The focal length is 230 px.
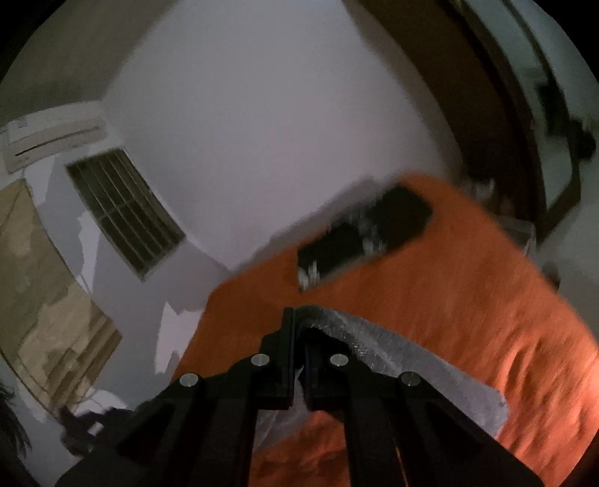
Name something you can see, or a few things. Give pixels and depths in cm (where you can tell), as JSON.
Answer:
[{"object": "folded black garment", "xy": [367, 232], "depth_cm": 80.3}, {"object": "orange bed cover", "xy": [468, 299], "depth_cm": 40.0}, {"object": "grey garment", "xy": [393, 351]}, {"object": "white wall", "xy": [281, 112], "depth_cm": 109.4}]

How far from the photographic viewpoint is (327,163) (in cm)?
123.7

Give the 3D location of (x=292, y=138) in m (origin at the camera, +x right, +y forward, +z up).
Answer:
(-0.027, 1.174, 0.639)

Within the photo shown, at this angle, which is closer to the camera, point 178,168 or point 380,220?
point 380,220

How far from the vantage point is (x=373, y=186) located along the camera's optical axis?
127.8 centimetres

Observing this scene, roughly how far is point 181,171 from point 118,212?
1.725 feet

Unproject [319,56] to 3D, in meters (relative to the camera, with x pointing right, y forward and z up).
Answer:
(0.113, 0.885, 1.037)

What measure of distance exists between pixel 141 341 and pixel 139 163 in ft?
4.082

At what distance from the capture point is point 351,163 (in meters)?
1.217

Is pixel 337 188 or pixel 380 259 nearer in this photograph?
pixel 380 259

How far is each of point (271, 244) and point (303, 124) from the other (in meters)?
0.821

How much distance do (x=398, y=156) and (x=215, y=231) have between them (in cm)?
130.7

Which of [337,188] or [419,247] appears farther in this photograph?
[337,188]

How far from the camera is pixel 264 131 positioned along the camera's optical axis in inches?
45.85

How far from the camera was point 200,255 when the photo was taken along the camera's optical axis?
161.2 cm

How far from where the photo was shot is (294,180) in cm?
131.6

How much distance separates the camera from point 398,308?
534 millimetres

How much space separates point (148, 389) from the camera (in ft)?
2.912
